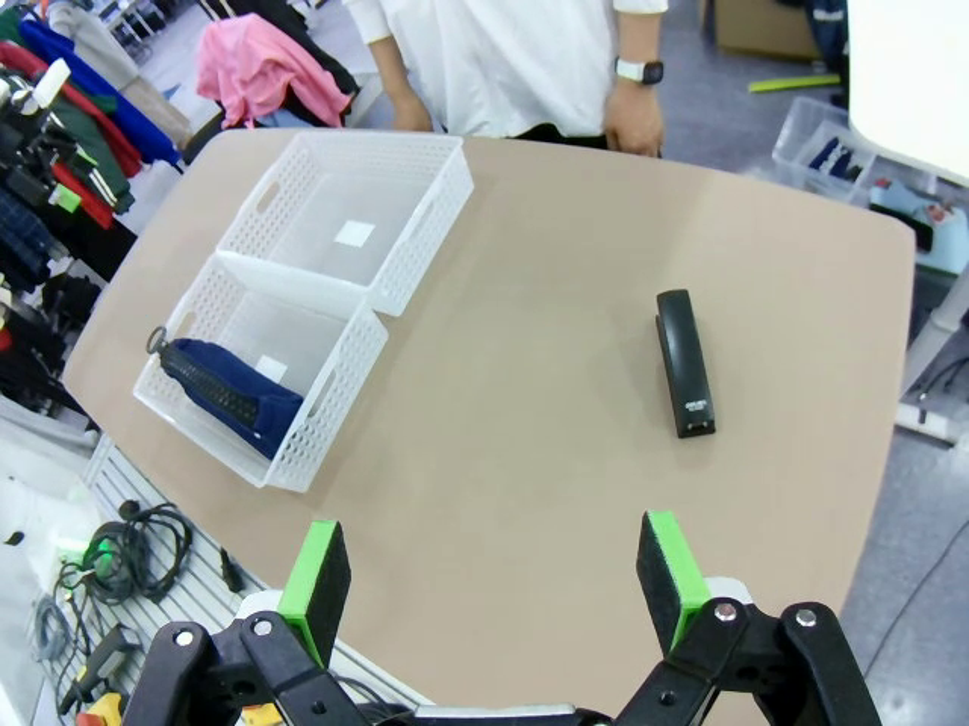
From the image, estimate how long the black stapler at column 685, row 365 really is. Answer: 119 mm.
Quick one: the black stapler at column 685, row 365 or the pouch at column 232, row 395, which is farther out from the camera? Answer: The pouch.
